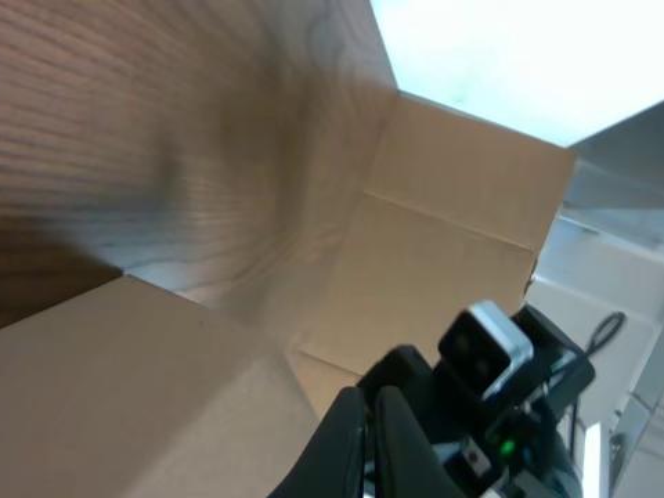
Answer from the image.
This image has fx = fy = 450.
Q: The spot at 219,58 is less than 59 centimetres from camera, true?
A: Yes
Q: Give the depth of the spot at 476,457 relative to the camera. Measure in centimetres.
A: Its depth is about 26.4 centimetres.
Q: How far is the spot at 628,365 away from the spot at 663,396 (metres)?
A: Around 0.211 metres.
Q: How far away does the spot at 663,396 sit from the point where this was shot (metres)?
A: The camera is 1.924 metres from the spot at 663,396.
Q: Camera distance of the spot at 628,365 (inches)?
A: Maybe 83.0 inches.
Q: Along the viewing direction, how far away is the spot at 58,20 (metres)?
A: Roughly 0.183 metres from the viewpoint.
